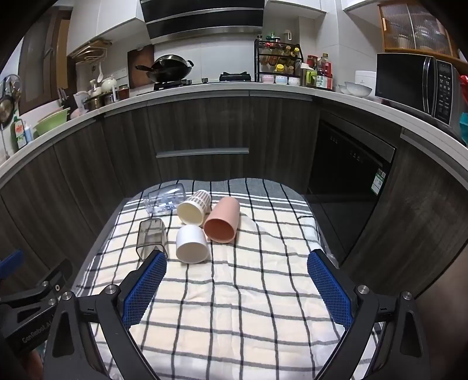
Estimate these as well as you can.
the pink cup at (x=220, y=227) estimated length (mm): 116
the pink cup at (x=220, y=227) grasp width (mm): 67
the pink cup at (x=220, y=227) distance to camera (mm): 413
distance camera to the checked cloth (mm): 274
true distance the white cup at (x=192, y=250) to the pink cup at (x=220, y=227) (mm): 94
